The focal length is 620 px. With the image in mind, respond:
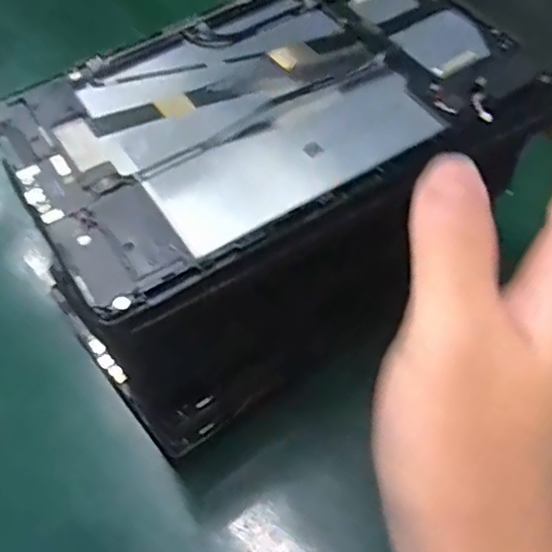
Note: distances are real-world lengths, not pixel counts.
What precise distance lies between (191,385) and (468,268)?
7.61 inches

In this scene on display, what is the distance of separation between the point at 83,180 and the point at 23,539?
235mm

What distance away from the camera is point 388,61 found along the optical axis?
1.010ft

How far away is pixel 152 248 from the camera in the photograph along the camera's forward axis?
247 mm

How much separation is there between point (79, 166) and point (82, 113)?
3.8cm

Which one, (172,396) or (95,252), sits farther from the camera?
(172,396)

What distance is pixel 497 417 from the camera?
0.436ft

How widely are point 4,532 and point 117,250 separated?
0.230 metres

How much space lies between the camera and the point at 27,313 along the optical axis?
0.439 m

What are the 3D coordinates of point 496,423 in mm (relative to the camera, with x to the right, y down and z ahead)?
(48, 32, 133)

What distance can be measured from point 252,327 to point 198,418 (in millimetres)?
70

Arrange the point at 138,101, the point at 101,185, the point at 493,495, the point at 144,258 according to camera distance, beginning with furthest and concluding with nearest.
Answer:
the point at 138,101, the point at 101,185, the point at 144,258, the point at 493,495

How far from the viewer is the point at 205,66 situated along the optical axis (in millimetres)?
318

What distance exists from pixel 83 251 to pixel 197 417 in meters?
0.124

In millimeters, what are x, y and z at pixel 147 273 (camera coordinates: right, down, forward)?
(-50, -1, 241)

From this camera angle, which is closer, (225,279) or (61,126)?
(225,279)

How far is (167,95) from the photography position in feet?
1.005

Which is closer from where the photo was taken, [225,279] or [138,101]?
[225,279]

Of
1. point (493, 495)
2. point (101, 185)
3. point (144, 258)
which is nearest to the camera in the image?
point (493, 495)

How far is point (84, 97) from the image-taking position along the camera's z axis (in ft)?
1.019

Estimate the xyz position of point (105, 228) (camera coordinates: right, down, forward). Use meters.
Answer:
(-0.070, -0.019, 0.256)

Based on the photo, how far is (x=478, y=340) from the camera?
13.6cm

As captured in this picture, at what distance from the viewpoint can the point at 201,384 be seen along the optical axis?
1.026ft
